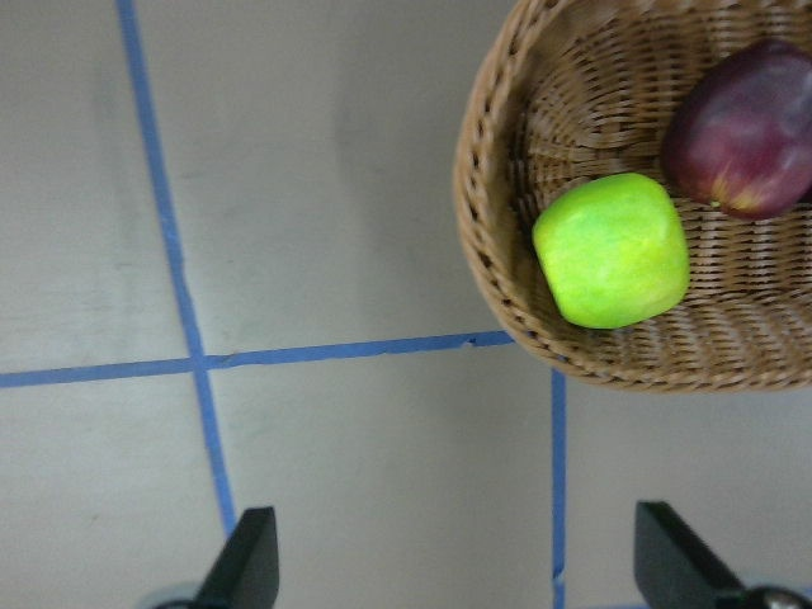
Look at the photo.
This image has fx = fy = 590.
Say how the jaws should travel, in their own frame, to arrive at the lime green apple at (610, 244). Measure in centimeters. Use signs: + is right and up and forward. (+8.8, +7.2, +14.1)
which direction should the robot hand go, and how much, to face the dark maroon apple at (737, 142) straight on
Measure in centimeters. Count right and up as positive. (+15.2, +12.3)
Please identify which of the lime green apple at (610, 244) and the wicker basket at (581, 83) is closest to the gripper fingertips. lime green apple
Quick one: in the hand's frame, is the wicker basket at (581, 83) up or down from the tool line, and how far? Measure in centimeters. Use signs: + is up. +16.3
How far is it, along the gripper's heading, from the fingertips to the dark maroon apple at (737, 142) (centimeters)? 14.8
